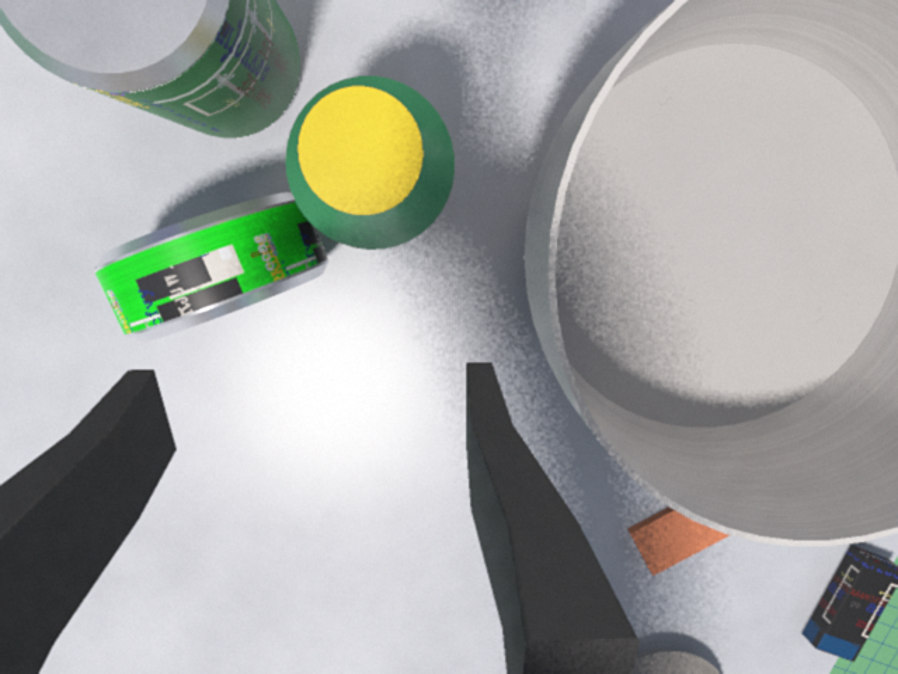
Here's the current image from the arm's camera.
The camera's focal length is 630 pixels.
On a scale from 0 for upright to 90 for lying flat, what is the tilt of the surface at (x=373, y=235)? approx. 24 degrees
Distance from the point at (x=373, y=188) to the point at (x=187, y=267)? approx. 95 millimetres
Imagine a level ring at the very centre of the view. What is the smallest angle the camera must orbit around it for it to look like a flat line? approx. 78 degrees
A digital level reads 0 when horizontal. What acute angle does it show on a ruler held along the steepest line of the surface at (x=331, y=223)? approx. 66 degrees
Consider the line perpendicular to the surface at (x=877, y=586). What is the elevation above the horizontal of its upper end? approx. 90 degrees
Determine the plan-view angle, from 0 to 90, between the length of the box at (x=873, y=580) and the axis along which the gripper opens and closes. approx. 67 degrees
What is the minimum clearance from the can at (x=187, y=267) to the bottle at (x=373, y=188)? approx. 5 millimetres
